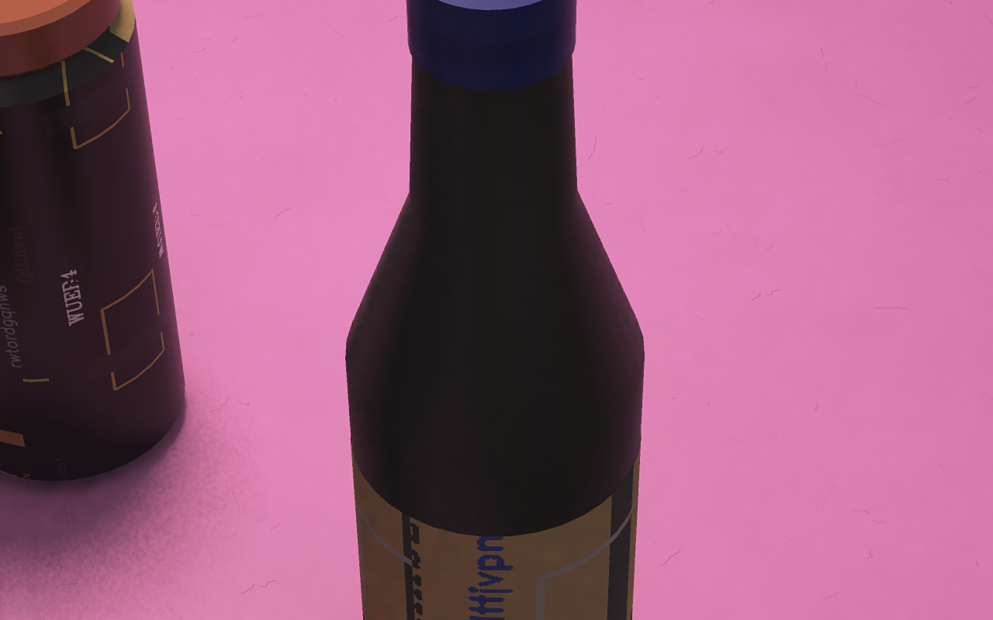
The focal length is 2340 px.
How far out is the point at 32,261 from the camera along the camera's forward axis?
572 mm

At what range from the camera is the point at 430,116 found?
0.417 m

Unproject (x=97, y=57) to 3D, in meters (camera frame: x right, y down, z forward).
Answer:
(-0.094, -0.059, 0.550)

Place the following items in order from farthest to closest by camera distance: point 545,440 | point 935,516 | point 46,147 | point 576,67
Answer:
1. point 576,67
2. point 935,516
3. point 46,147
4. point 545,440

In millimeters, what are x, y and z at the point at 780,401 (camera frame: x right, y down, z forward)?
(79, 25, 653)

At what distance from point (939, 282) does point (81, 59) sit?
27.2 cm

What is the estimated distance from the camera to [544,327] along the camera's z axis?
439mm

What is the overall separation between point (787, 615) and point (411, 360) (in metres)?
0.188

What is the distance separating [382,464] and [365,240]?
247mm

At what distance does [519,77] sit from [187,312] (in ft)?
0.964

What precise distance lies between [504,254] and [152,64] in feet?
1.196

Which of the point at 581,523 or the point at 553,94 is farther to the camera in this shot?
the point at 581,523

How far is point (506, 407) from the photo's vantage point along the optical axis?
44.4 cm

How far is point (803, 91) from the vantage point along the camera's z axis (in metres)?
0.758

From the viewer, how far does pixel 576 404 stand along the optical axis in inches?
17.65

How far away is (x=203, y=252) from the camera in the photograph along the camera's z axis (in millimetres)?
701

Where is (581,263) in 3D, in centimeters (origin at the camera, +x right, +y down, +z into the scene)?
(1.6, -0.9, 44.2)

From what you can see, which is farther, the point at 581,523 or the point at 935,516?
the point at 935,516

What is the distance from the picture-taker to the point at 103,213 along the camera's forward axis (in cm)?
57.3

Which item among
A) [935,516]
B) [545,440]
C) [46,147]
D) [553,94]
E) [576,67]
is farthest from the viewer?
[576,67]

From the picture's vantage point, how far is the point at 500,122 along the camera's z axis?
0.412 metres

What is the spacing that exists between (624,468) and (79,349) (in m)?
0.182
